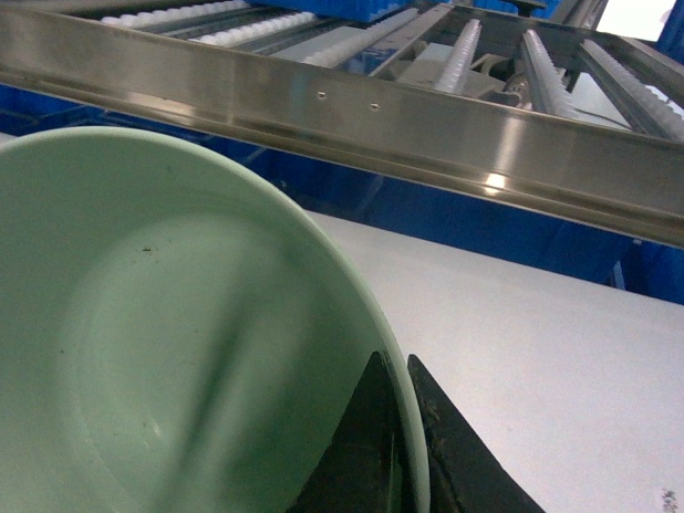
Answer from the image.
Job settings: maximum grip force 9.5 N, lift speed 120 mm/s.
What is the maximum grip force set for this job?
9.5 N
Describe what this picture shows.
A pale green bowl is held up close to the camera by dark gripper fingers above a white surface, with a metal roller rack and blue material behind it.
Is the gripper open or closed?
It is closed on the rim of the bowl.
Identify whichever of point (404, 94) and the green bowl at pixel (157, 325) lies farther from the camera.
point (404, 94)
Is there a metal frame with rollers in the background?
Yes, at the top.
